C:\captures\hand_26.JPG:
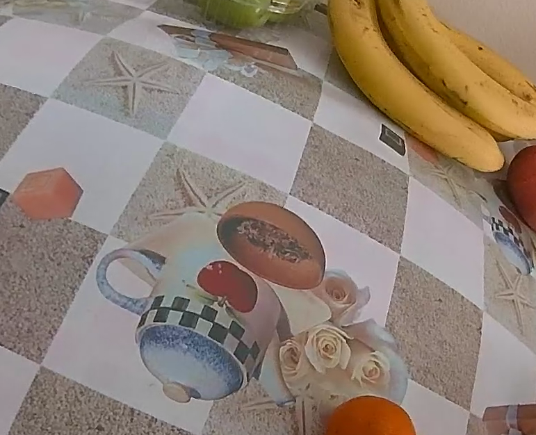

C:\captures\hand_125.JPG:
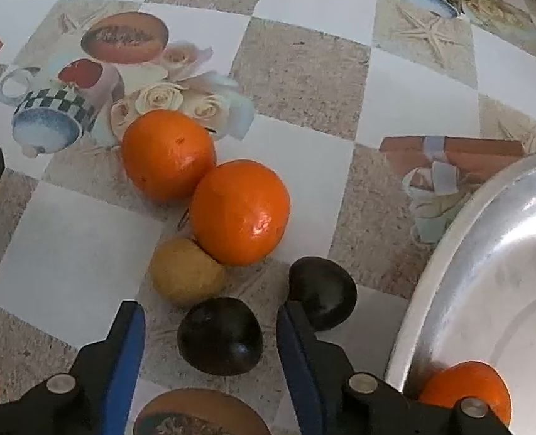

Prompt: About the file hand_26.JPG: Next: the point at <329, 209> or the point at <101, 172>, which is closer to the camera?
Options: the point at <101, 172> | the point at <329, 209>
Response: the point at <101, 172>

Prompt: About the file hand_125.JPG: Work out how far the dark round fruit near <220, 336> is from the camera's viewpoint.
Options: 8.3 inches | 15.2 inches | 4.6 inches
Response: 4.6 inches

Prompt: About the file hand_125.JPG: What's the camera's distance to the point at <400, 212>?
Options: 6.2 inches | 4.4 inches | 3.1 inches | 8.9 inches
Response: 6.2 inches

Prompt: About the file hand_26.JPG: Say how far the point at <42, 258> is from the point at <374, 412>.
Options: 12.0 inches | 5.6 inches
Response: 5.6 inches

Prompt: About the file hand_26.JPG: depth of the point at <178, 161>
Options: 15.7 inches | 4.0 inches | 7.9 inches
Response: 7.9 inches

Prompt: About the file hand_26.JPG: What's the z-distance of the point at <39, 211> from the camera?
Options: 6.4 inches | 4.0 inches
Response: 6.4 inches

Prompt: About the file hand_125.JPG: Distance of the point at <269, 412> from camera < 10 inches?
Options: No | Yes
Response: Yes

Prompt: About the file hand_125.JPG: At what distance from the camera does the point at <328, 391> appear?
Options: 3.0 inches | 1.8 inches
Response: 3.0 inches

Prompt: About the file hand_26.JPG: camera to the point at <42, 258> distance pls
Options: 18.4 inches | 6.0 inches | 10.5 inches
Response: 6.0 inches

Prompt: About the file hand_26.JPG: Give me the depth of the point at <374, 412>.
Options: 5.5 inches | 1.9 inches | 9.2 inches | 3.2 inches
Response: 5.5 inches

